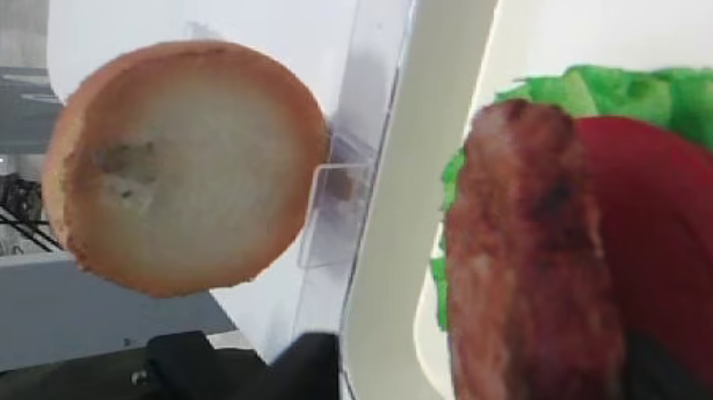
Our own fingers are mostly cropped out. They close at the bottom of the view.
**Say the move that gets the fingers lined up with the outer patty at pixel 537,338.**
I'd say 0.9 cm to the right and 1.3 cm up.

